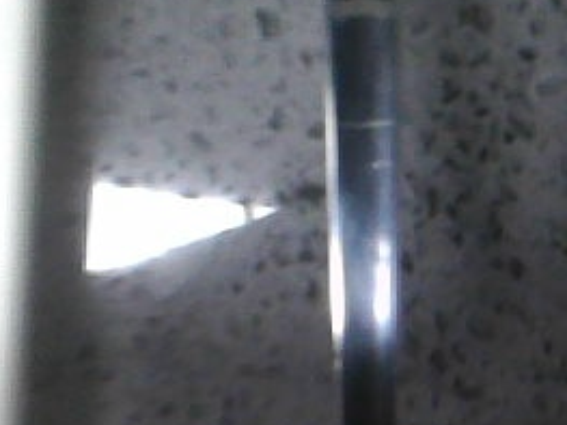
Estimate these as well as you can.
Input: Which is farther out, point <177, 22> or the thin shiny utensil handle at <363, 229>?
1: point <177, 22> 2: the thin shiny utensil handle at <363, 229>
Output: 1
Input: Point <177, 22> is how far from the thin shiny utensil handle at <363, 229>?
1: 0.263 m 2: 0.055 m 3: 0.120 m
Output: 2
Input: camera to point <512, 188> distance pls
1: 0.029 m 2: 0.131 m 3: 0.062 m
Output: 2
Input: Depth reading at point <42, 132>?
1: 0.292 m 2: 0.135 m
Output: 2
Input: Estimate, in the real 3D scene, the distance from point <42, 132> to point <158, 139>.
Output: 0.014 m
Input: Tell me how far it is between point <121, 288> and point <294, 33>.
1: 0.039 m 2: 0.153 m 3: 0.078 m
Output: 1
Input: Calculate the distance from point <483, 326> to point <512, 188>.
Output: 0.018 m
